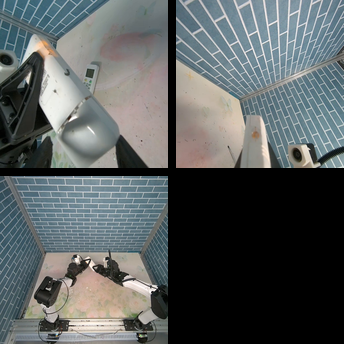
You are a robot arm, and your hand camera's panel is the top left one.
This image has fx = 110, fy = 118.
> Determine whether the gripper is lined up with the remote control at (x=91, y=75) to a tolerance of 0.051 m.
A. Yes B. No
B.
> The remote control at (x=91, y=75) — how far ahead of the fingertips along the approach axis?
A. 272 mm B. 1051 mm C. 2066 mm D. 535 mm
A.
